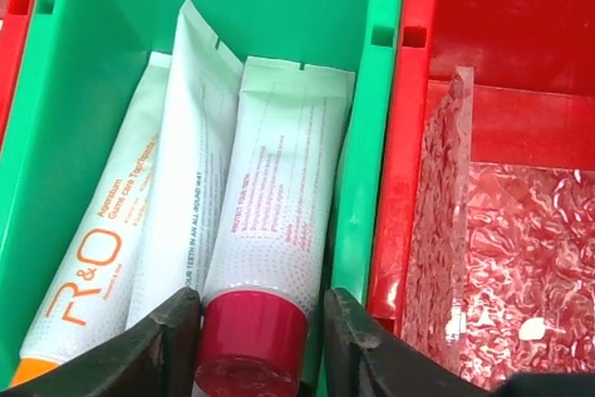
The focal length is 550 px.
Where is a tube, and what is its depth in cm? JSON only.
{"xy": [261, 284], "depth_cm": 14.1}
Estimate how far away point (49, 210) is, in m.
0.18
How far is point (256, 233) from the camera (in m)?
0.15
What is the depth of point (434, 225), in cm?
15.4
